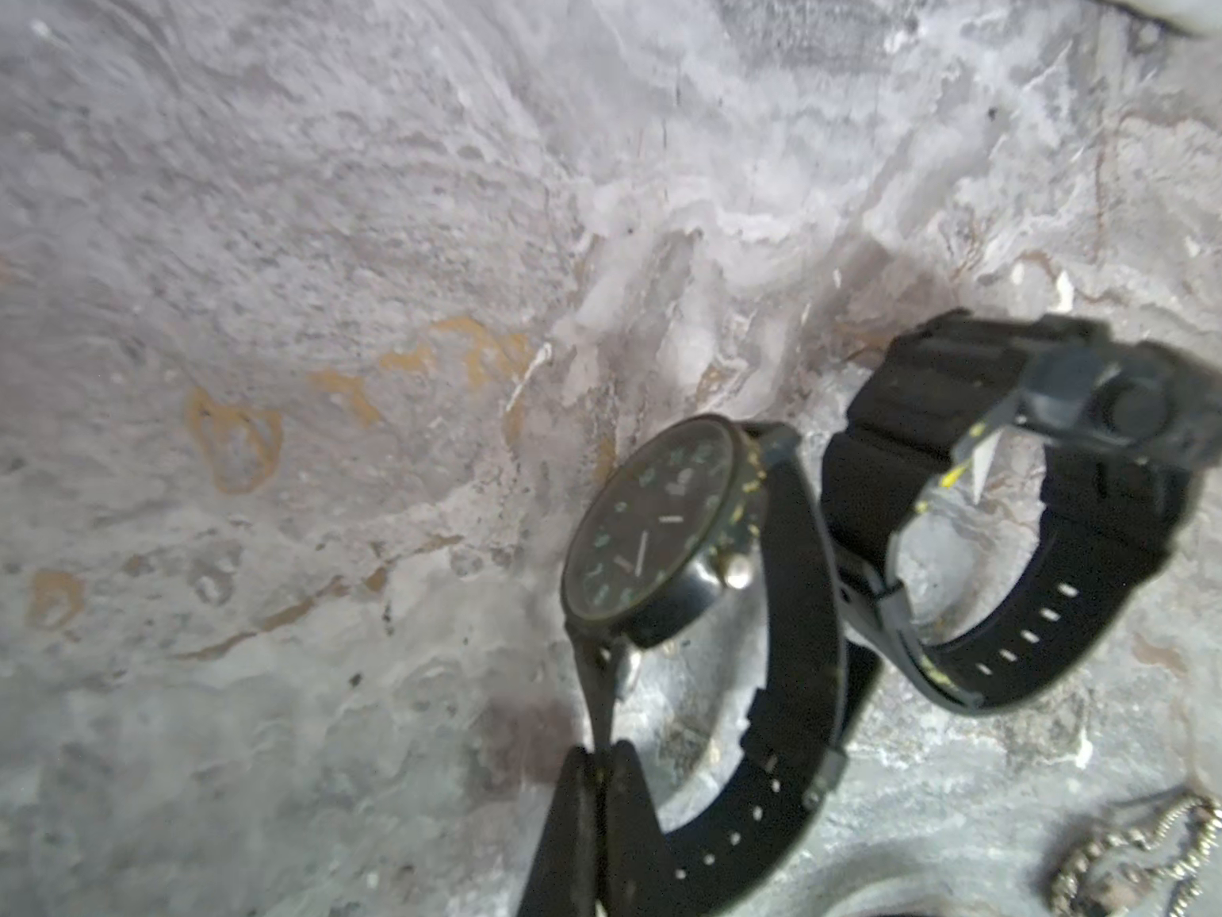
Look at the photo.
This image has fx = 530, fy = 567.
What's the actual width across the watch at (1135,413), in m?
0.07 metres.
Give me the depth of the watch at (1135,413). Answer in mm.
84 millimetres.
